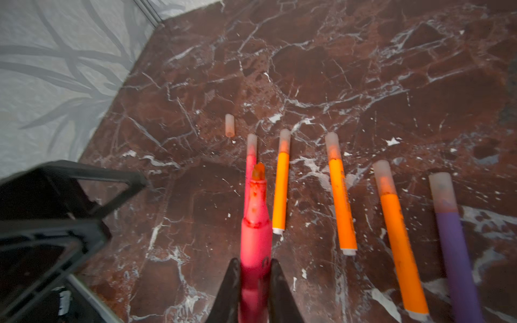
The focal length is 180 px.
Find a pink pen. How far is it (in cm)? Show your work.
Location: (255, 227)
Edges: (241, 242), (271, 243)
Apparent span = √((271 − 241)² + (243 − 242)²) = 30 px
True span ≈ 1.4 cm
Depth = focal length × true span / apparent span = 180 × 1.4 / 30 = 8.4 cm
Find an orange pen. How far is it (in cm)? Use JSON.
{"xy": [342, 204], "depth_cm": 19.9}
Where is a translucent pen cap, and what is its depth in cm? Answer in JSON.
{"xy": [442, 191], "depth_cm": 17.2}
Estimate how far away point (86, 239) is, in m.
0.110
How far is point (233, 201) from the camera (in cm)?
26.8
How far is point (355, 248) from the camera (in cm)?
18.1
